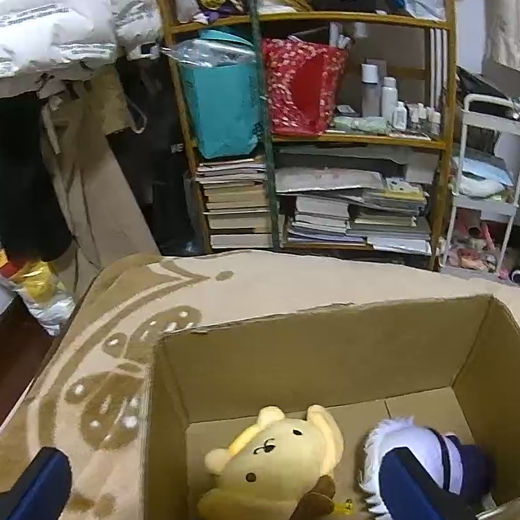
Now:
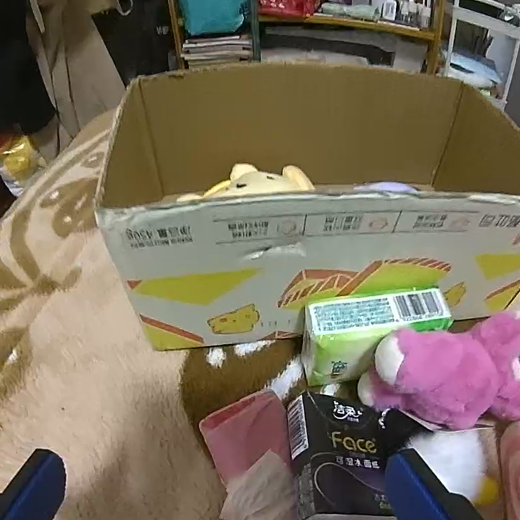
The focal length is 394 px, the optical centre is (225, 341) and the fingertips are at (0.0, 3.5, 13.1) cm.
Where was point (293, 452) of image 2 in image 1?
out of view
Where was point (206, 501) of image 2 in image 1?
out of view
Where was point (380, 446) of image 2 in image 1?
out of view
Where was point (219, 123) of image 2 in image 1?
[244, 371]
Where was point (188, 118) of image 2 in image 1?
[213, 369]
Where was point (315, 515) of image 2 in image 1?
out of view
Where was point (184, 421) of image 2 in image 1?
out of view
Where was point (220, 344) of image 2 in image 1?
out of view
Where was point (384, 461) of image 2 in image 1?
out of view
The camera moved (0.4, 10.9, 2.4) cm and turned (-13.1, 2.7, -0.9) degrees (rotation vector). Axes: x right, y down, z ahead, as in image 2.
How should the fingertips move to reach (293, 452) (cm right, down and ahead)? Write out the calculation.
Match in image 1: out of view, so can't triangulate
Depth by eye ~ 17.9 cm
Right of the camera ~ 3.2 cm
Down from the camera ~ 5.3 cm
From the fingertips = (right, down, depth) - fingertips = (3.2, 5.3, 17.9) - (0.0, 3.5, 13.1) = (3.2, 1.8, 4.8) cm
Would closing now pinch that exact spot? no
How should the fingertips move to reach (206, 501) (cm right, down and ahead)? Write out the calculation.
Match in image 1: out of view, so can't triangulate
Depth by eye ~ 18.9 cm
Right of the camera ~ -1.0 cm
Down from the camera ~ 8.2 cm
From the fingertips = (right, down, depth) - fingertips = (-1.0, 8.2, 18.9) - (0.0, 3.5, 13.1) = (-1.0, 4.7, 5.8) cm
Would closing now pinch that exact spot? no
